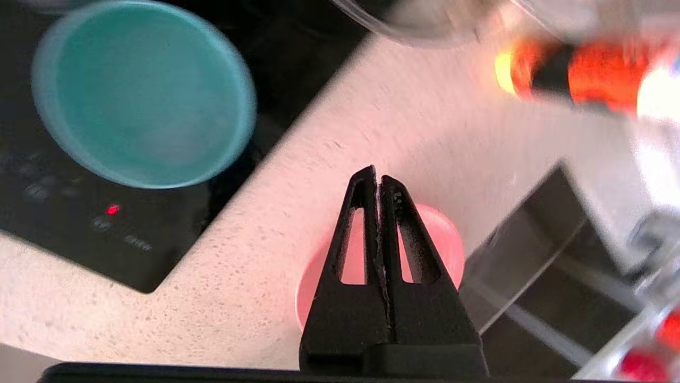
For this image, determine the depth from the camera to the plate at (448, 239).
about 40.3 cm

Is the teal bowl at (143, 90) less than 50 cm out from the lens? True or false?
true

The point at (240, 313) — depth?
about 36.0 cm

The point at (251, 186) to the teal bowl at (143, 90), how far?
about 11.4 cm

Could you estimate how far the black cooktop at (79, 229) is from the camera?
about 27.6 cm

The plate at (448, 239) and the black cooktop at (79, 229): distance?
about 36.0 cm

